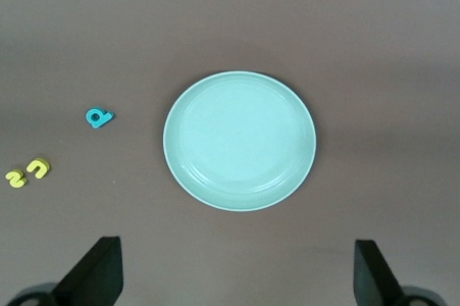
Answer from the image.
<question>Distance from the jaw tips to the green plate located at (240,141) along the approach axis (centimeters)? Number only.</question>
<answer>37.0</answer>
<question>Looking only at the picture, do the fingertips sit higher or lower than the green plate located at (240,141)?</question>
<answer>lower</answer>
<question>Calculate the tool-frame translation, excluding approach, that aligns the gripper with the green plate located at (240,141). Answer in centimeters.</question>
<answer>left: 2.3, down: 3.3</answer>
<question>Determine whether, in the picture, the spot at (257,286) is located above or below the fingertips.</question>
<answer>below</answer>
